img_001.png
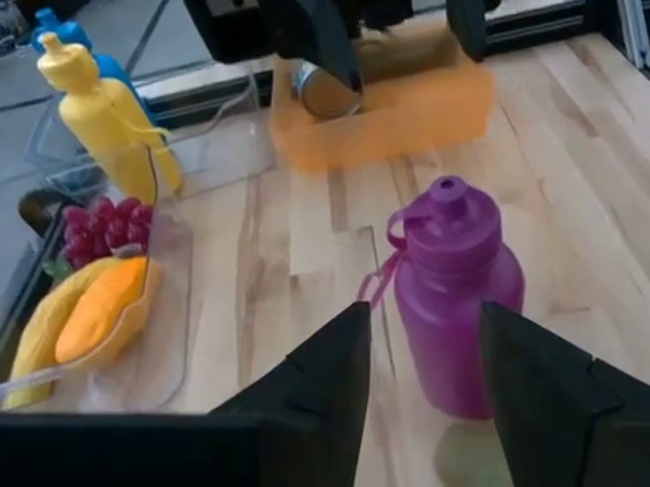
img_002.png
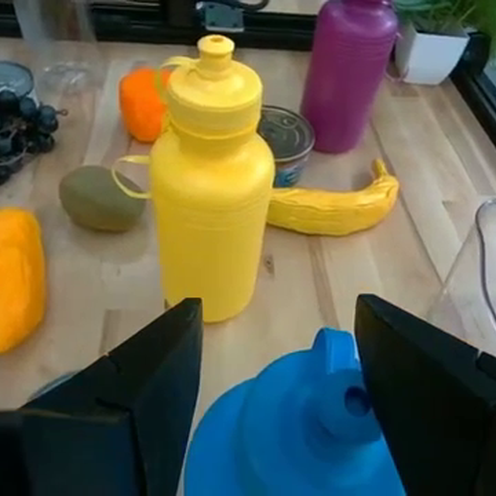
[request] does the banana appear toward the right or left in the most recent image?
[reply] right
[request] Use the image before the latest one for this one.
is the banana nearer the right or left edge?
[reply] left
